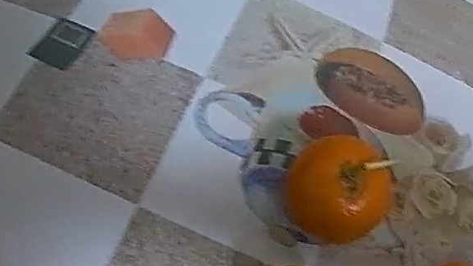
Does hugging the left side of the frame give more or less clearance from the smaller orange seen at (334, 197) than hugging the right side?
more
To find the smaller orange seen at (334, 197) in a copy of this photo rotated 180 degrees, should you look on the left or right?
left
